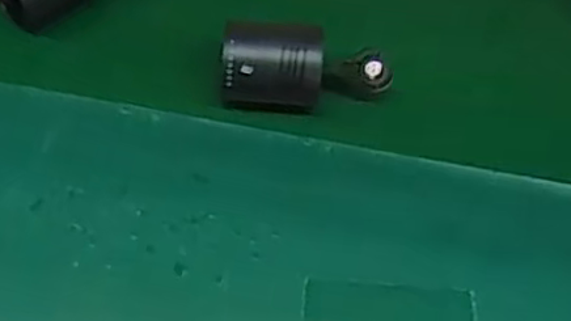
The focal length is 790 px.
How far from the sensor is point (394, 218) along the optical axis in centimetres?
51.0

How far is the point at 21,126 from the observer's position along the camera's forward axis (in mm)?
525

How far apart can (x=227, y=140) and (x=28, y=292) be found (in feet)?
0.52

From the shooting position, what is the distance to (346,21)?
1.19 metres

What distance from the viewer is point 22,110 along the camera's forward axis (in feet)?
1.74

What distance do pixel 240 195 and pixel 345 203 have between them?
68 millimetres

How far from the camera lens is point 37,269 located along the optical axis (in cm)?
47.3

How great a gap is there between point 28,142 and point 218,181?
128 mm

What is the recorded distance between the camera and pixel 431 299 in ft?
1.57

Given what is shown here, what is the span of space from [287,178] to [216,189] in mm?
47

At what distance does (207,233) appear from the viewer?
494 millimetres

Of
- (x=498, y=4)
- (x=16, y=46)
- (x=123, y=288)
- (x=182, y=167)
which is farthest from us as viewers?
(x=498, y=4)

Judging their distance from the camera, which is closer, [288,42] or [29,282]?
[29,282]

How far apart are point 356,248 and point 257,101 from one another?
0.12 m

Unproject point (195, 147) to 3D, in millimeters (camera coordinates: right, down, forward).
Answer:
(-59, -9, 522)

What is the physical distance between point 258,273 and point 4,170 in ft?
0.58

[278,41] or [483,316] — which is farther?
[278,41]

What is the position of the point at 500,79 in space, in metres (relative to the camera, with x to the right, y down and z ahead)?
(0.298, -0.112, 1.102)

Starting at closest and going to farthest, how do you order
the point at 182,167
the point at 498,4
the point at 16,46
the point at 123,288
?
the point at 123,288 < the point at 182,167 < the point at 16,46 < the point at 498,4

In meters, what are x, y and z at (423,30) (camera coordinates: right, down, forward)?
(0.199, -0.187, 1.143)

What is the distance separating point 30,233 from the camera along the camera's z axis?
486 millimetres

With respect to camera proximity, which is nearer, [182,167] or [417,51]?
[182,167]

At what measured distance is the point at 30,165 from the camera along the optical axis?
0.51 metres
